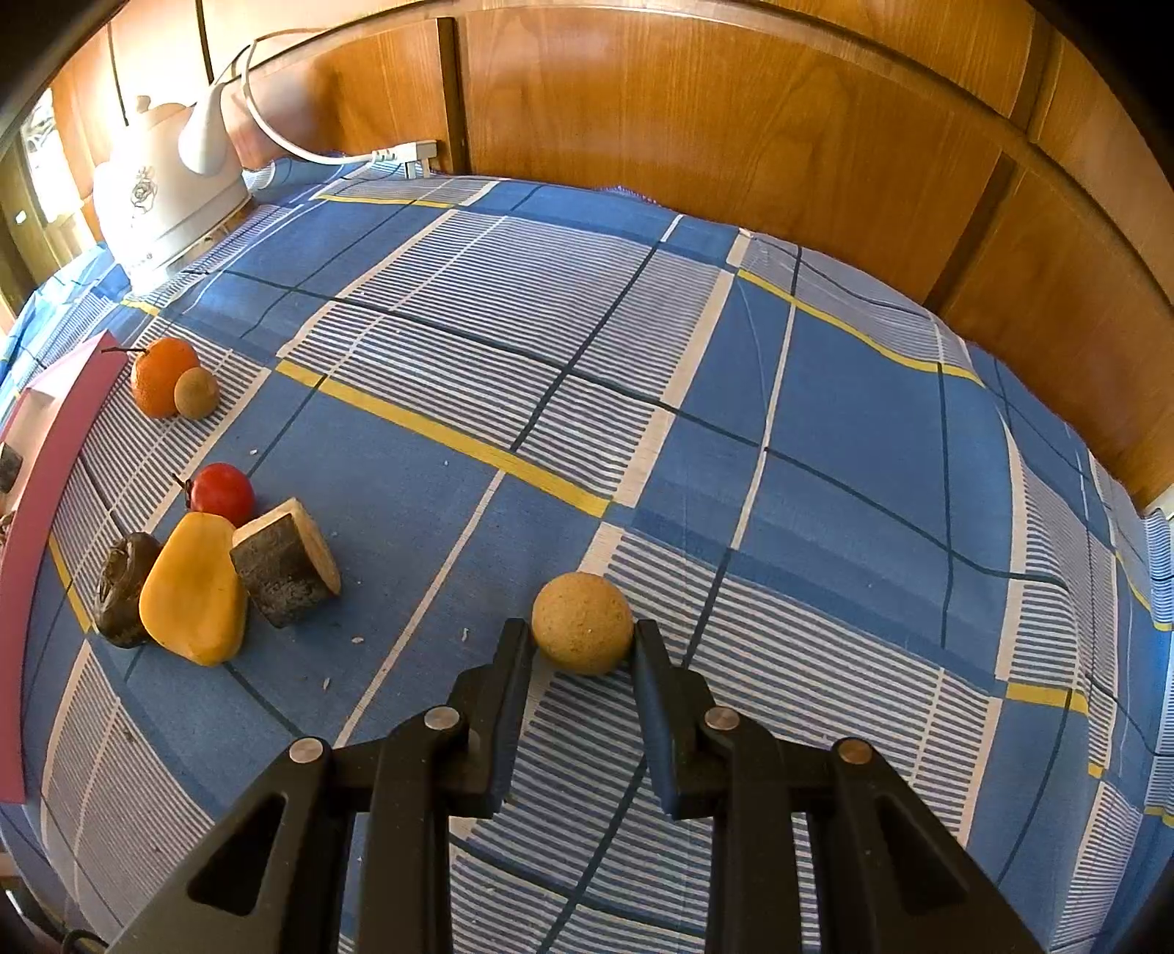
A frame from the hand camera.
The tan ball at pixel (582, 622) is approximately one inch in width.
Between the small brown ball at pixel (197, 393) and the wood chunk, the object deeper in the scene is the small brown ball.
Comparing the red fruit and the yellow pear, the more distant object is the red fruit.
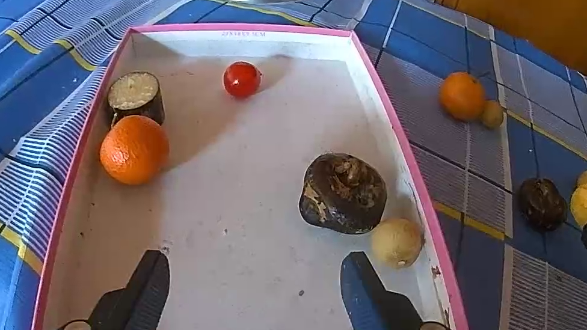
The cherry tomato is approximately one inch in width.
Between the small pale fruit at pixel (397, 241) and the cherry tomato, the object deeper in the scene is the cherry tomato.
